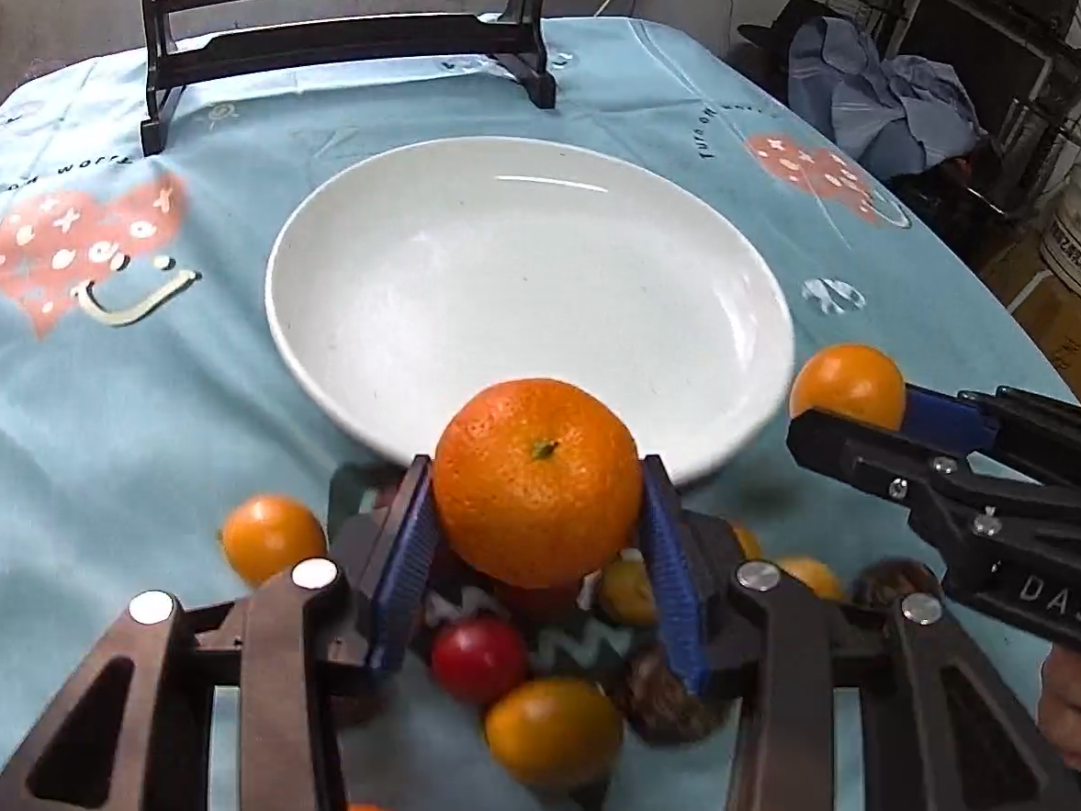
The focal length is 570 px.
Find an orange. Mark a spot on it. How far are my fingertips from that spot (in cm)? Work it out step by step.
Where the fingertips would meet: pixel (533, 471), depth: about 13.1 cm
Orange: pixel (536, 472), depth: about 10.2 cm
Ahead = object depth - fingertip depth = 10.2 - 13.1 = -2.9 cm
Right of the fingertips: about 0.1 cm
Down from the fingertips: about -0.7 cm
Straight-line distance = sqrt(ahead^2 + right^2 + down^2) = sqrt((-2.9)^2 + 0.1^2 + (-0.7)^2) = 3.0 cm
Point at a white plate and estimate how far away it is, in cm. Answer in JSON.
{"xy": [444, 269], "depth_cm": 29.9}
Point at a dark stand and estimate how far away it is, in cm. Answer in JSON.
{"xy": [512, 37], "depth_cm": 49.0}
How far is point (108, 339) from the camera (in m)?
0.228
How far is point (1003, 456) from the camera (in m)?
0.140
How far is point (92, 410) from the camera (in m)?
0.201
